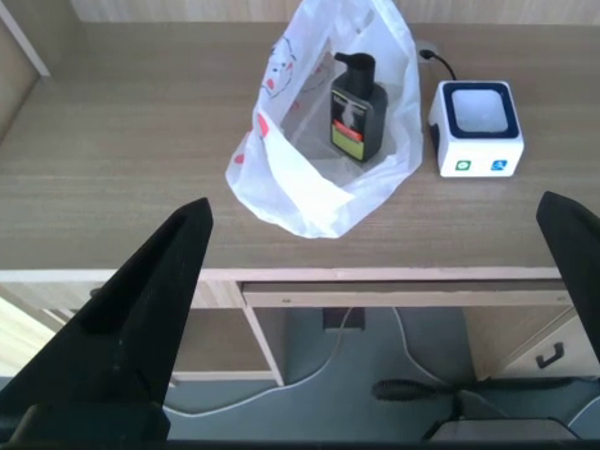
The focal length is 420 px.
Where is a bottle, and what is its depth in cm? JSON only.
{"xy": [356, 111], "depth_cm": 45.7}
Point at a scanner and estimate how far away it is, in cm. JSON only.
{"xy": [479, 128], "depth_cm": 47.9}
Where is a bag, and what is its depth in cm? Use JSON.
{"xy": [308, 182], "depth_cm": 39.5}
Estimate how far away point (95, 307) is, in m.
0.08
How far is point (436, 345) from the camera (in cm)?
107.0
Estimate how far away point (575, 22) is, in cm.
68.1
